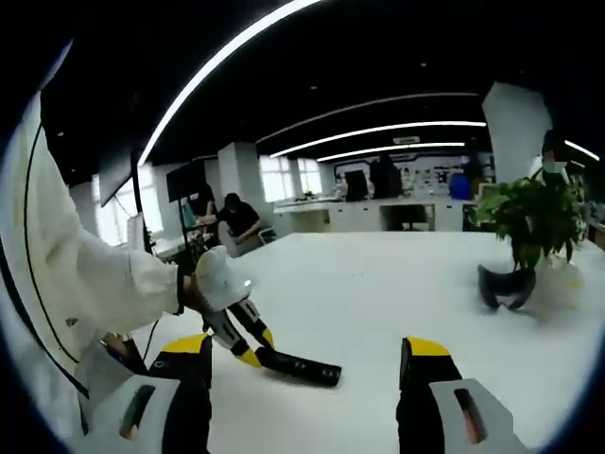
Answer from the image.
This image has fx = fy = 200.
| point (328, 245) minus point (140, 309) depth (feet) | 2.6 |
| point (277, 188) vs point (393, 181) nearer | point (393, 181) |
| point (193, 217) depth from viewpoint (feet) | 5.6 |
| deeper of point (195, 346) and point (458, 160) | point (458, 160) |
